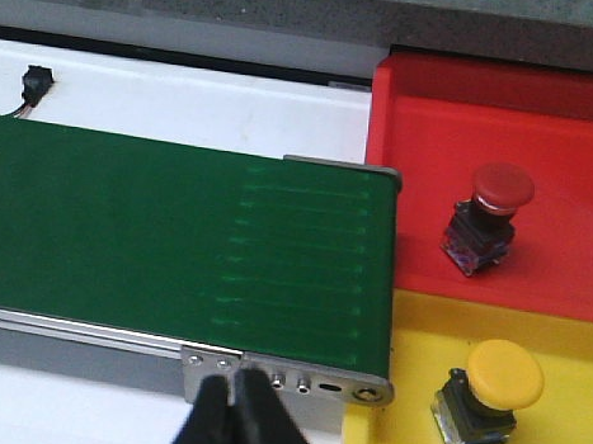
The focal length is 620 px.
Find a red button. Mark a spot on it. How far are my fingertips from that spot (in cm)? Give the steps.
Where the fingertips would meet: pixel (247, 423), depth ≈ 11.7 cm
Red button: pixel (504, 187), depth ≈ 39.2 cm
Forward = object depth - fingertip depth = 39.2 - 11.7 = 27.5 cm
Right of the fingertips ≈ 16.7 cm
Down from the fingertips ≈ -7.2 cm
Total distance = √(forward² + right² + down²) = √(27.5² + 16.7² + (-7.2)²) = 33.0 cm
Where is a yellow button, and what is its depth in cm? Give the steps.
Location: (507, 381)
Edges: (467, 374), (542, 374)
Apparent span = 542 - 467 = 75 px
Physical span ≈ 3.7 cm
Distance = focal length × physical span / apparent span = 620 × 3.7 / 75 = 30.6 cm
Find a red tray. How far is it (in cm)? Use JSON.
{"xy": [451, 114], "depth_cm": 54.7}
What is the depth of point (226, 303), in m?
0.35
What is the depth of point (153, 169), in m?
0.41
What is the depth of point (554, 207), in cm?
48.5
